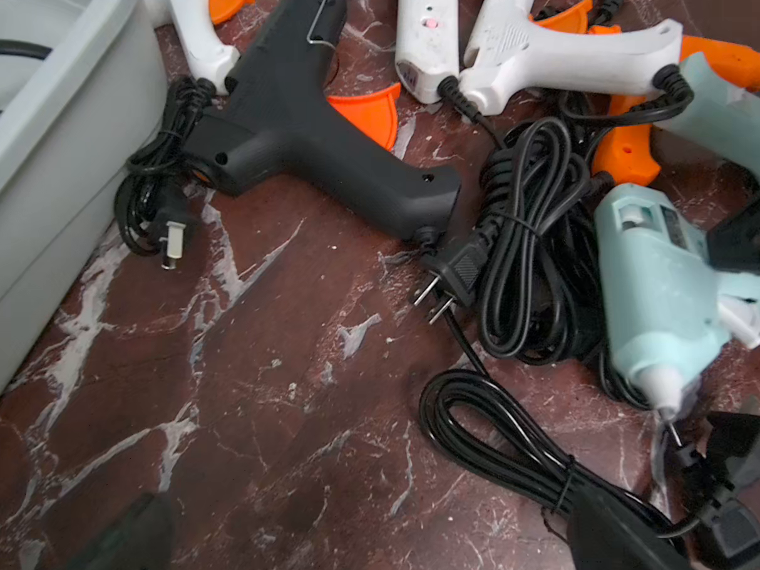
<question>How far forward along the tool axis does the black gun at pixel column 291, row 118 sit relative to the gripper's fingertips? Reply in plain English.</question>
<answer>The black gun at pixel column 291, row 118 is 16.1 centimeters ahead.</answer>
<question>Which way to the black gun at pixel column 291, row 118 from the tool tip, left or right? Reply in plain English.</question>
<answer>For the black gun at pixel column 291, row 118, it's left.</answer>
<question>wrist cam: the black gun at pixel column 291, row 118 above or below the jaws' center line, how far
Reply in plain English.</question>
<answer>Should be 5.6 centimeters up.</answer>
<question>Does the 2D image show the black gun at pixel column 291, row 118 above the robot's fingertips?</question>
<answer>Yes.</answer>
